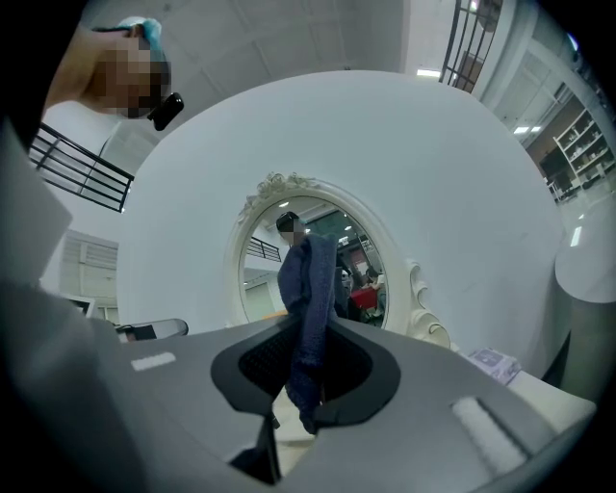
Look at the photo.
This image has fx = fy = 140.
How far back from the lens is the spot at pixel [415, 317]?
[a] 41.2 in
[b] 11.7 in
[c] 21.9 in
b
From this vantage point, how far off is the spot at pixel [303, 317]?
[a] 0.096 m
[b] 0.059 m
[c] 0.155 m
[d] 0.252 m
a
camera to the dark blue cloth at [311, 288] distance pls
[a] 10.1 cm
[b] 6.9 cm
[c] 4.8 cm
a
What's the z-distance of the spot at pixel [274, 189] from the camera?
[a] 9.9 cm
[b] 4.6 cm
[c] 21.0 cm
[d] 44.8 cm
d
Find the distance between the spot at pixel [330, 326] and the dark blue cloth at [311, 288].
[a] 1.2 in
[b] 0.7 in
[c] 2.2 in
a
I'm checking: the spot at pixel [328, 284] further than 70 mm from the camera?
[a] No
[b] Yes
b
